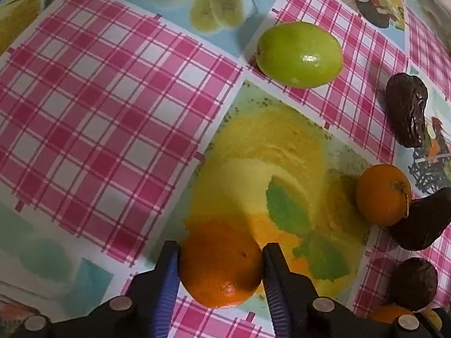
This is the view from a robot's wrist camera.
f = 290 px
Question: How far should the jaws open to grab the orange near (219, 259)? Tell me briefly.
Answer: Around 0.032m, I'd say.

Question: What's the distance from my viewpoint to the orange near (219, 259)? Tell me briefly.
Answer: 0.100m from the camera.

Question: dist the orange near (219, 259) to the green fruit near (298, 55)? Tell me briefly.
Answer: Somewhere around 0.106m.

